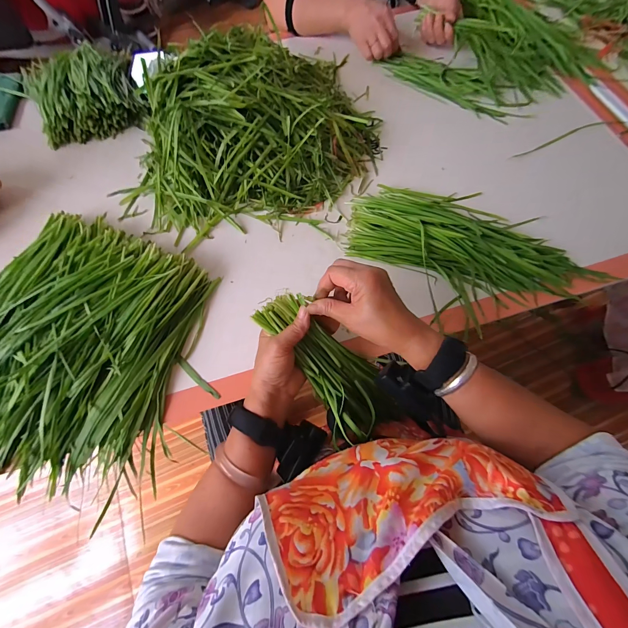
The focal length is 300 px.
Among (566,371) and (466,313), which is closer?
(466,313)

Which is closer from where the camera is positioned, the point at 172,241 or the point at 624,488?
the point at 624,488

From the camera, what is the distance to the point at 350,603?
7.00 inches

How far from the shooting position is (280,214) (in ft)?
1.631

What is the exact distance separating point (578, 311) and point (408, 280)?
115.4 cm

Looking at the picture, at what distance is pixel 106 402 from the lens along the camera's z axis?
0.373 meters

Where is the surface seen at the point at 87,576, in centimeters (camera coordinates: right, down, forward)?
(-69.0, 80.1, 91.4)

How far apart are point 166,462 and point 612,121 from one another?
1451mm

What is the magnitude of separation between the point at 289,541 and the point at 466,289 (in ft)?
1.266

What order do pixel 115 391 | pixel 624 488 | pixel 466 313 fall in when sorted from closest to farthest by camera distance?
pixel 624 488
pixel 115 391
pixel 466 313

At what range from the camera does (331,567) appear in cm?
20.0

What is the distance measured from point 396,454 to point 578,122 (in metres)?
0.704

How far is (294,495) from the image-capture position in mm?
257

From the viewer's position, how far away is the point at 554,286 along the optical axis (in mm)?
440

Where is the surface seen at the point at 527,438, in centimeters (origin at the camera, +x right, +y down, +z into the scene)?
(20.1, 11.7, 28.3)

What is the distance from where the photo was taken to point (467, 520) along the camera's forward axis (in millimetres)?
209

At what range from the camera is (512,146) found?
0.545m

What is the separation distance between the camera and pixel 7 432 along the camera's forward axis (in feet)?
1.198

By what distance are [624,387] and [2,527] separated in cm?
199.3

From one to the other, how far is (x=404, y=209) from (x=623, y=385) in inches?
40.67

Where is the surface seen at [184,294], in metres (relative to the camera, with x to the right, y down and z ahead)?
(-0.186, -0.028, 0.429)

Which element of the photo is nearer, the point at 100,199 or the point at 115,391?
the point at 115,391

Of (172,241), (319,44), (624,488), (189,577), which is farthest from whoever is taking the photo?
(319,44)
